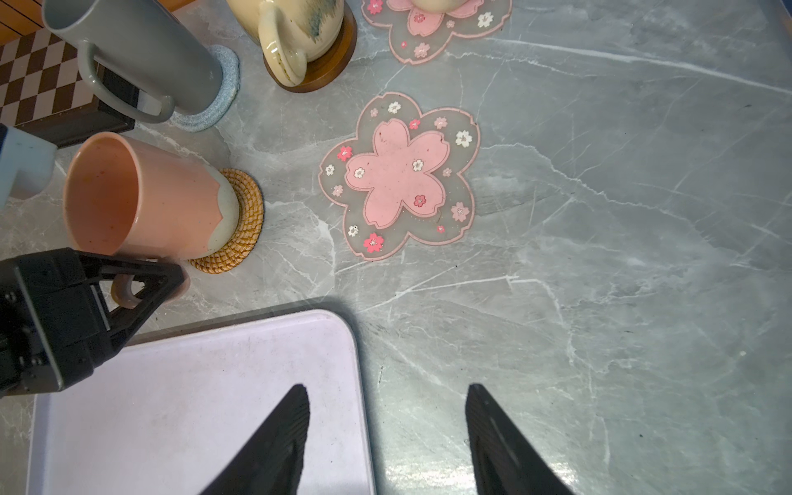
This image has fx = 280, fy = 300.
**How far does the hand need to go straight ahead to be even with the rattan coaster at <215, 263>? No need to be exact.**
Approx. 18 cm.

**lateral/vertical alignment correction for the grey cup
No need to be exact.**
Left: 23 cm, up: 13 cm.

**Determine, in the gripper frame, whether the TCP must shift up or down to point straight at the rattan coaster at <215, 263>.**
Down.

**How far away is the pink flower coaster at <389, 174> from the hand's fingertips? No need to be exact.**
Approx. 20 cm.

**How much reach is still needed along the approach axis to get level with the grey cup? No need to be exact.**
Approx. 23 cm.

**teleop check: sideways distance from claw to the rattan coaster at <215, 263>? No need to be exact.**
Left: 18 cm.

